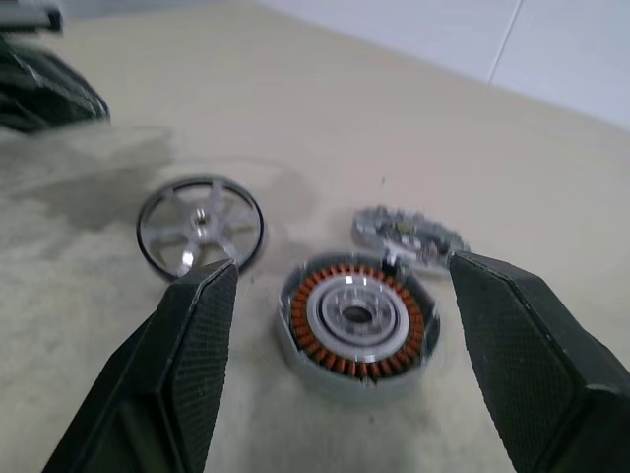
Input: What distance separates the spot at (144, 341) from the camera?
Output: About 65mm.
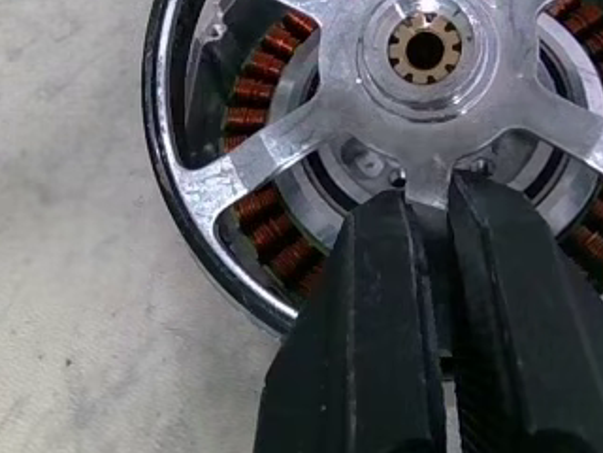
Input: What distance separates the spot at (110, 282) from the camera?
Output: About 160mm.
